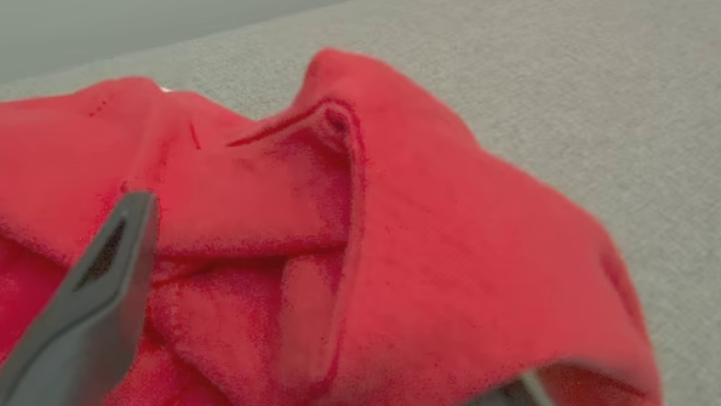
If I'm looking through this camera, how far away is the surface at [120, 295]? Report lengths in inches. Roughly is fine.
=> I'd say 3 in.
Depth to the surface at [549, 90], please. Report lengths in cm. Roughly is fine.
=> That's 33 cm.
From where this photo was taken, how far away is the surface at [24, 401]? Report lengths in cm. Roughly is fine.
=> Roughly 6 cm.
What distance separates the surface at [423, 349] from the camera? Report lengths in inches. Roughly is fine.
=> The depth is 3 in.
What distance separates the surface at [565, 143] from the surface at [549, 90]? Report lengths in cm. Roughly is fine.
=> Around 5 cm, point to point.
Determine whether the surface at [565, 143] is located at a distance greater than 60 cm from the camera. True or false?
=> False
